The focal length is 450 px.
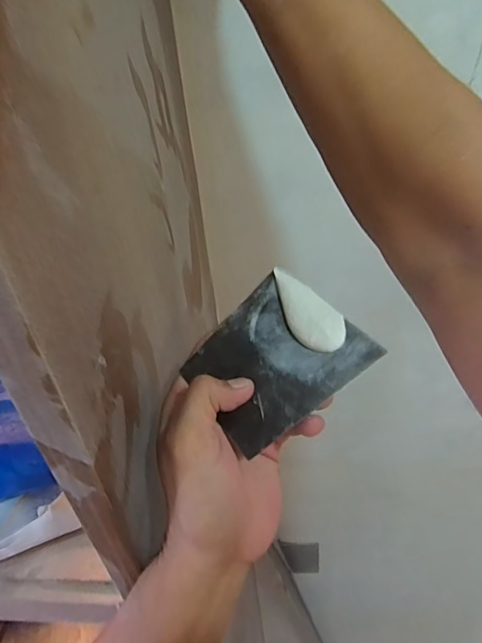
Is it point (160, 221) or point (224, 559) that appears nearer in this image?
point (224, 559)

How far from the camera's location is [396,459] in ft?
2.624

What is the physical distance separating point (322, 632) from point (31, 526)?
97.5 cm

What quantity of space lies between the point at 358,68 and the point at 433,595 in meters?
0.941

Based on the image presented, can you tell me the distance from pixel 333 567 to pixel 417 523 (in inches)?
8.06

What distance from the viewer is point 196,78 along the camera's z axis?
406 millimetres

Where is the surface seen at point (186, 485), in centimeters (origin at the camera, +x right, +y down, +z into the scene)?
(-2.8, 8.5, 23.7)

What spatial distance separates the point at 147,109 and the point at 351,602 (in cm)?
101.6

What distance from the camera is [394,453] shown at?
79.8 centimetres

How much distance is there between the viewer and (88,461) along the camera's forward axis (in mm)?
208

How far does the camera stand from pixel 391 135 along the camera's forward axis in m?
0.238

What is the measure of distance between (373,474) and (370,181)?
2.265 feet

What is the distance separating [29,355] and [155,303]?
149 millimetres

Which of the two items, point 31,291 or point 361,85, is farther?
point 361,85

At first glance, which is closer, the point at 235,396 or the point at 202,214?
the point at 235,396

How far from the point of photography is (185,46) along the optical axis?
39.2cm

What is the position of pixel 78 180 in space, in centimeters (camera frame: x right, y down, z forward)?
(-7.3, -6.3, 20.4)

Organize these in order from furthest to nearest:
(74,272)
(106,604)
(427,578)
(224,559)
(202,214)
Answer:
(427,578) > (202,214) > (106,604) > (224,559) > (74,272)

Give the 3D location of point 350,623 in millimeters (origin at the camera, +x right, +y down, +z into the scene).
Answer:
(238, 654, 984)

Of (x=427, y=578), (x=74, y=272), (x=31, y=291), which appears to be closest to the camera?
(x=31, y=291)

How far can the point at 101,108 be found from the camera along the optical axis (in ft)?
0.753

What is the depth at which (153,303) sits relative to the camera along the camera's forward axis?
313 mm

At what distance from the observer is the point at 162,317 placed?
1.084 ft
